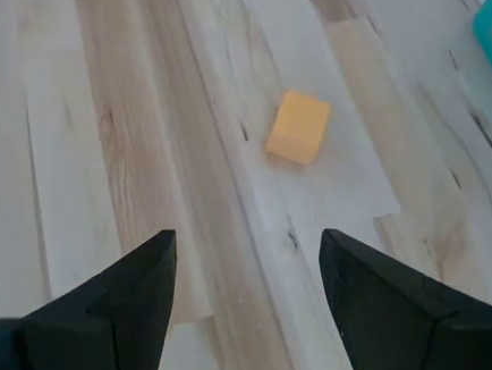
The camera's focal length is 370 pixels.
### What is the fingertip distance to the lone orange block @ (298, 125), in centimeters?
12.2 centimetres.

